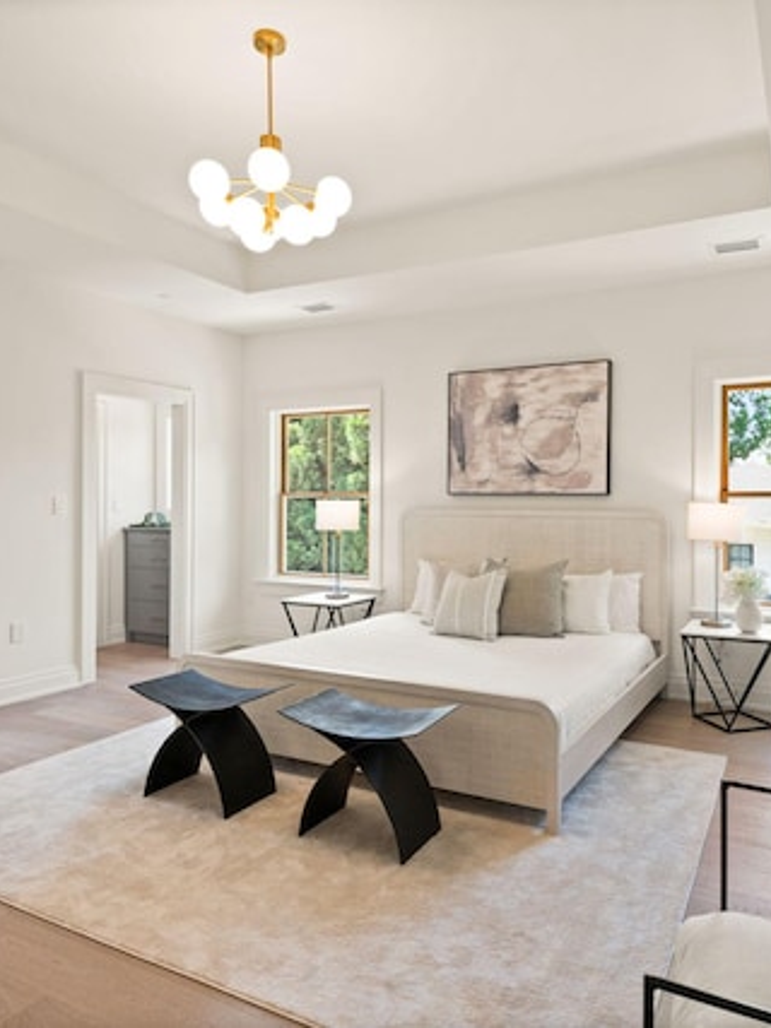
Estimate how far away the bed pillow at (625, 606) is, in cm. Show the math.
Endpoints: (626, 572), (625, 633)
True size ~ 37.4 cm
Size in pixels = sqrt((626 - 625)**2 + (633 - 572)**2) = 61 px
Focal length ~ 760 px
Depth = focal length * true size / size in pixels = 760 * 37.4 / 61 = 466.0 cm
